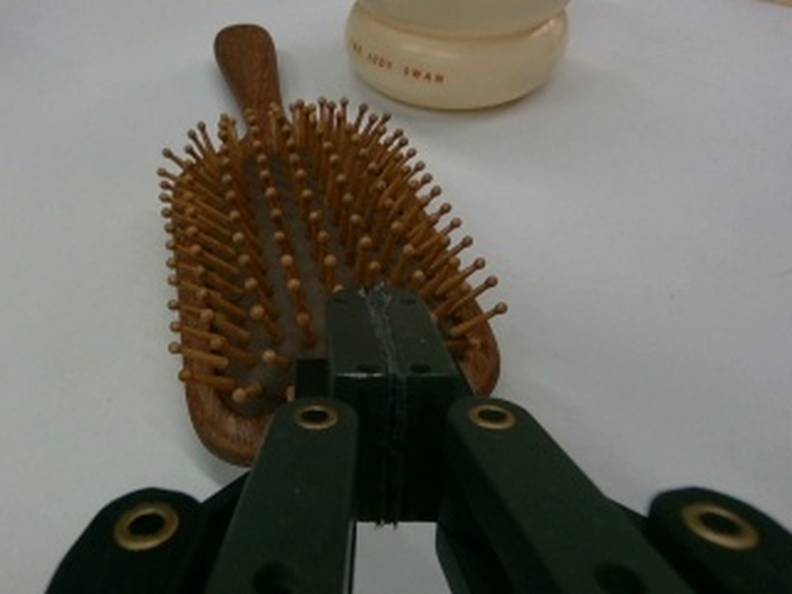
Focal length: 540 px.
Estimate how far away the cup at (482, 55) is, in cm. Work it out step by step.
Real size ≈ 9.2 cm
Edges: (352, 55), (560, 55)
Size in pixels = 560 - 352 = 208 px
Distance from the camera = focal length * real size / size in pixels = 540 * 9.2 / 208 = 23.9 cm
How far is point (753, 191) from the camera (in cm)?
20.1
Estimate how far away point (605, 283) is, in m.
0.175
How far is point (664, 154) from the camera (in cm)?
21.8
